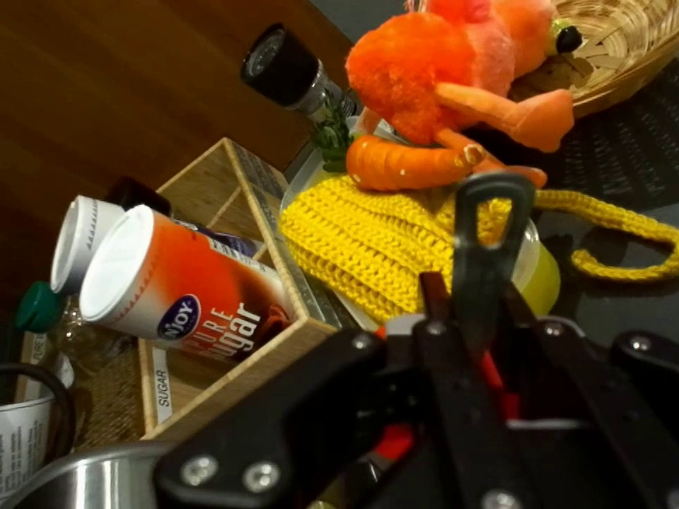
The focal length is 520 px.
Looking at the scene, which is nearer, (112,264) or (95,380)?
(112,264)

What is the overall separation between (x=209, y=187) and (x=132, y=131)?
0.09 meters

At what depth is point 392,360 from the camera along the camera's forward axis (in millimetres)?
123

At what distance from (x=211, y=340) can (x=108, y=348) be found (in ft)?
0.48

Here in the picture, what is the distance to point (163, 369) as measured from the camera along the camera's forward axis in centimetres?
41.0

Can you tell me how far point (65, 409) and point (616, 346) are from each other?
0.37 m

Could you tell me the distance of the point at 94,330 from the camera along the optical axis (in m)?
0.44

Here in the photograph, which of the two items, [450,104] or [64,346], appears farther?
[64,346]

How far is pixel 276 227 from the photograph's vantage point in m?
0.43

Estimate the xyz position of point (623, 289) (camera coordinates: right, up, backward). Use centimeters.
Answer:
(16.4, -2.0, -29.0)

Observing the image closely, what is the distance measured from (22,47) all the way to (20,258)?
22.6 cm

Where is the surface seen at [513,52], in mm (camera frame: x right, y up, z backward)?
(115, 133, -335)

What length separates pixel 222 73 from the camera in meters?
0.53

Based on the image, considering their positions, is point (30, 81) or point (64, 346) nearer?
point (64, 346)

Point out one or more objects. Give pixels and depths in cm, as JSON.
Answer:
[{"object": "wooden box", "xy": [252, 368], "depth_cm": 34.2}, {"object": "carrot", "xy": [409, 163], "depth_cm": 31.9}, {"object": "grey slotted handle", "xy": [467, 297], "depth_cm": 14.3}]

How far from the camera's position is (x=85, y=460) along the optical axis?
22.8cm

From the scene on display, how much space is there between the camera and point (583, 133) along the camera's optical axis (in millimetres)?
349

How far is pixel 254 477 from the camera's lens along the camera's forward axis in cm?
8.5
